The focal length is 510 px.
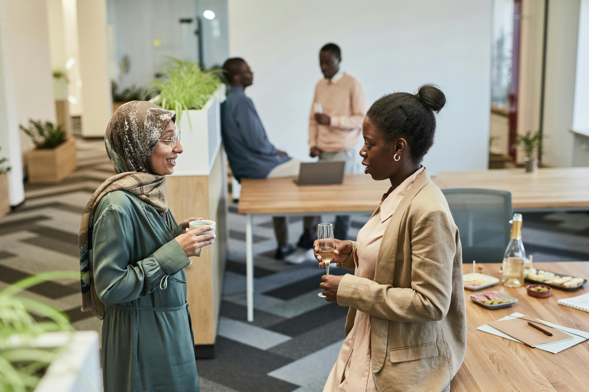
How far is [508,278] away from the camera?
2.04 m

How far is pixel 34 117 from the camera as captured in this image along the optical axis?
7.88 m

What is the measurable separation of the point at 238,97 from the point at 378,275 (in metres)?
2.91

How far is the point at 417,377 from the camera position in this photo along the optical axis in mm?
1294

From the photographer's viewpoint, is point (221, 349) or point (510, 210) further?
point (221, 349)

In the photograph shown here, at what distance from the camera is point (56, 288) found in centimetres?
393

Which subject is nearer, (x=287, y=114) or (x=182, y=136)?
(x=182, y=136)

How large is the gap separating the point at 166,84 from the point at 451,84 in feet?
14.2

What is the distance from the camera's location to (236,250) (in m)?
4.90

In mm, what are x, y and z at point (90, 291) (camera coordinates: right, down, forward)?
(-633, 296, 1598)

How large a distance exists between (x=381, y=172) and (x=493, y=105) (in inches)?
307

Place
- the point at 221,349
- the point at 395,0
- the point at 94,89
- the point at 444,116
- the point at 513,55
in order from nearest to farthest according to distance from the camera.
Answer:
the point at 444,116
the point at 221,349
the point at 395,0
the point at 513,55
the point at 94,89

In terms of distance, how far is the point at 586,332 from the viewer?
1.63 metres

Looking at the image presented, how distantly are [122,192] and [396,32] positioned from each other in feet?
18.4

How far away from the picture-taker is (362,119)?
4250mm

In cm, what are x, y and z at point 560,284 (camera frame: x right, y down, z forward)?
(103, 34, 199)

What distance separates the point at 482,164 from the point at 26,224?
217 inches

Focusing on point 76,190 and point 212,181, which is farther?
point 76,190

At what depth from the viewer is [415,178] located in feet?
4.44

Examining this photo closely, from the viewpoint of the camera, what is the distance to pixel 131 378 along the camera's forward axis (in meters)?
1.54

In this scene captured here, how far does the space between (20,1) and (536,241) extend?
7140 millimetres

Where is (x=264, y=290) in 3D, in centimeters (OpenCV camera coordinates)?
(-24, 73, 400)

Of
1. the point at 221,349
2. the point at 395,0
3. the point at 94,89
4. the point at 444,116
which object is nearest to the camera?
the point at 444,116
